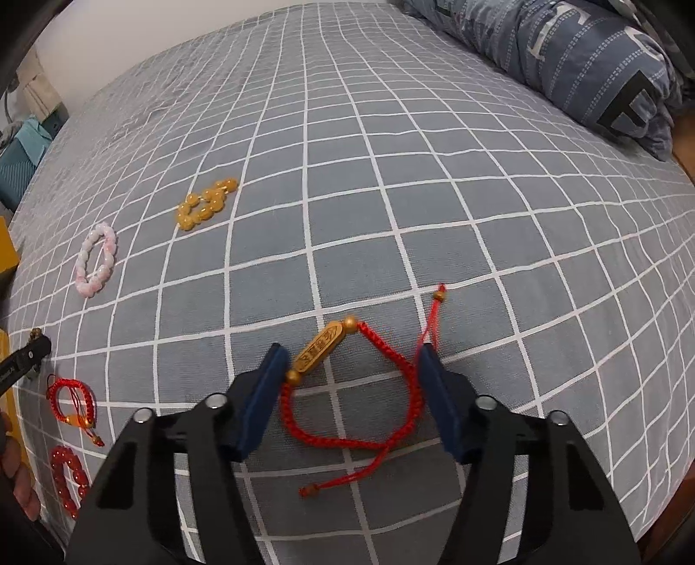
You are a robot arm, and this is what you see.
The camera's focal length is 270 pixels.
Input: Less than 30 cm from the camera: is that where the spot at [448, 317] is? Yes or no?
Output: Yes.
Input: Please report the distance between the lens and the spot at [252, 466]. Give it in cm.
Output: Depth: 9.7 cm.
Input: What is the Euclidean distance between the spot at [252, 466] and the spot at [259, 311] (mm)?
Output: The distance is about 79 mm.
